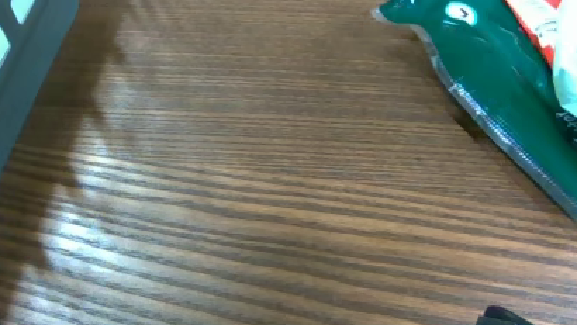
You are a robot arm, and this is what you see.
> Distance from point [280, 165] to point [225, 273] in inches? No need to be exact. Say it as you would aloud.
two inches
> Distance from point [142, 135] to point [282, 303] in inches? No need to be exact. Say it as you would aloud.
four inches
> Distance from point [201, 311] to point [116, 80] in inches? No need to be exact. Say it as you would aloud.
five inches
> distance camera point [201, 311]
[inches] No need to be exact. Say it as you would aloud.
seven inches
